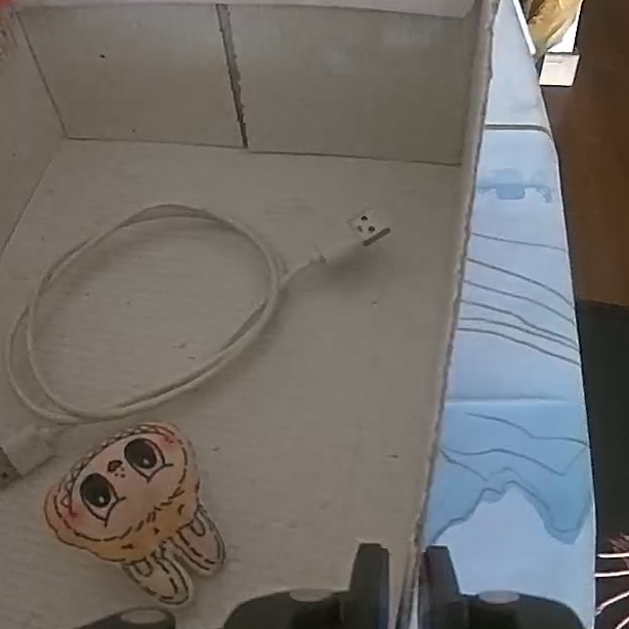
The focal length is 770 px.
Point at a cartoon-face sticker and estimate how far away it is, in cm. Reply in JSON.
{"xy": [127, 504], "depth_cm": 21.6}
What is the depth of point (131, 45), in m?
0.287
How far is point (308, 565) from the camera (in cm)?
24.2
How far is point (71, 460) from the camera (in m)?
0.260
